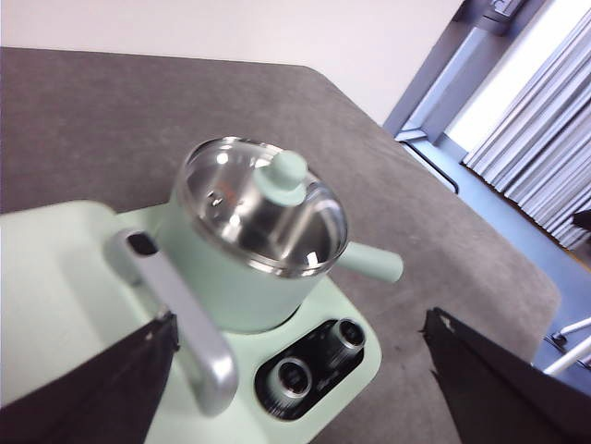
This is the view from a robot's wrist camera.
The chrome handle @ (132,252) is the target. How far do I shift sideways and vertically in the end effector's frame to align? It's 11.6 cm to the left and 4.8 cm down.
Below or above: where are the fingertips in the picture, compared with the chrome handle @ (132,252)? In the picture, the fingertips are below the chrome handle @ (132,252).
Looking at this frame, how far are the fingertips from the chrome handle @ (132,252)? Distance from the fingertips to the chrome handle @ (132,252): 19.9 cm.
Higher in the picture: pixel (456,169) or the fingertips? In the picture, pixel (456,169) appears higher than the fingertips.
